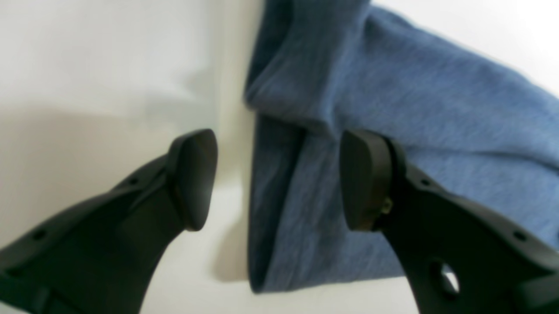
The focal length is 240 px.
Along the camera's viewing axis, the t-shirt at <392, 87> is 13.4 cm out.
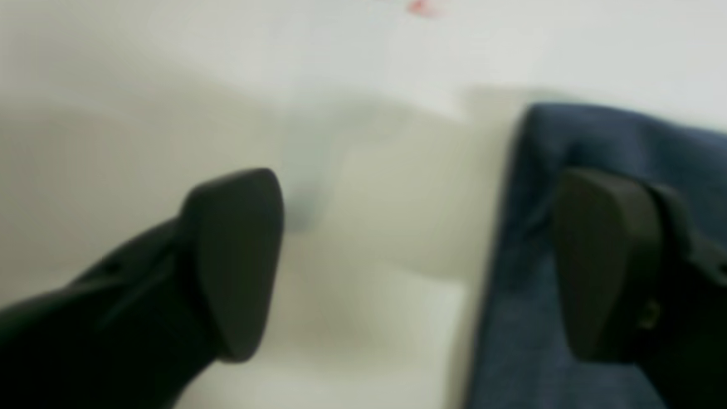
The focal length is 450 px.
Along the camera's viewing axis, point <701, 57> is 11.9 cm out.
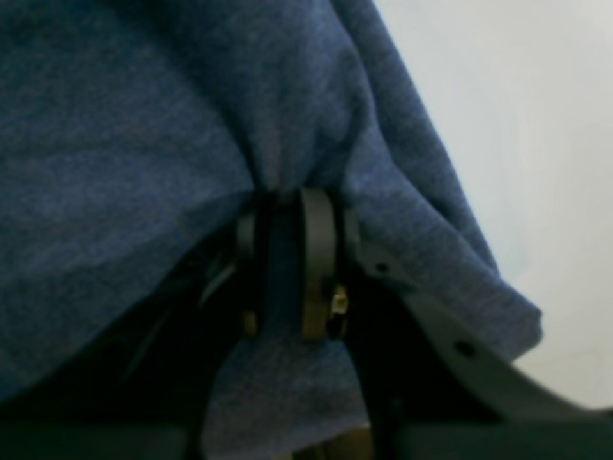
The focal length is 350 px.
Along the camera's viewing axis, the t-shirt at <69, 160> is 10.6 cm out.
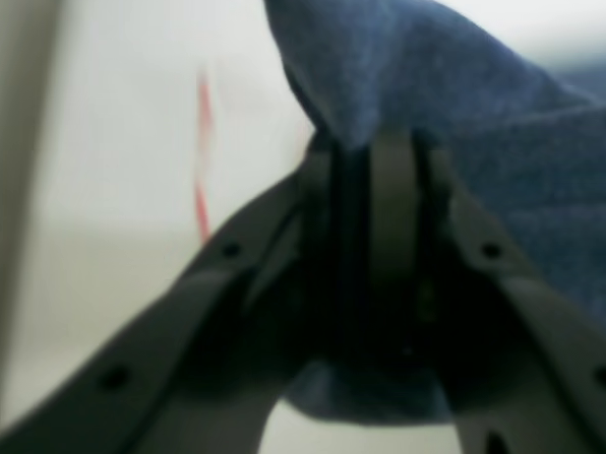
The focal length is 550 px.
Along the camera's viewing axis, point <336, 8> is 11.4 cm out.
